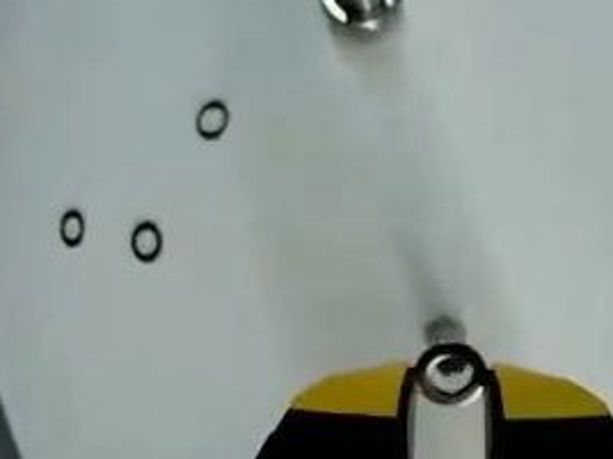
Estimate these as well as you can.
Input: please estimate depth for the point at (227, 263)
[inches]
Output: 8
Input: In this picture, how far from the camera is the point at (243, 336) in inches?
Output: 8
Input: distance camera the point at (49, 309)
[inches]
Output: 9
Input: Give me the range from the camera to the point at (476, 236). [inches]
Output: 7
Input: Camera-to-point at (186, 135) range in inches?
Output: 9
